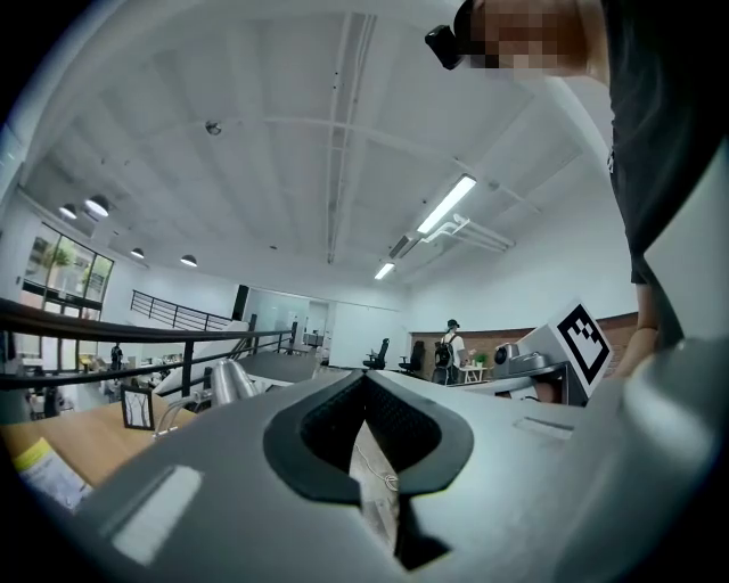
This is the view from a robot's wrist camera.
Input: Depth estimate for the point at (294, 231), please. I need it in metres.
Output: 4.32
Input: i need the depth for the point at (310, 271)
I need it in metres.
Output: 5.40
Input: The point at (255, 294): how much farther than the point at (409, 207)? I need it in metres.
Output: 2.38
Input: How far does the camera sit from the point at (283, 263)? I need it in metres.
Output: 5.25
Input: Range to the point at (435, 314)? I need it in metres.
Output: 4.33
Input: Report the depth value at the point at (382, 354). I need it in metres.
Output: 4.59
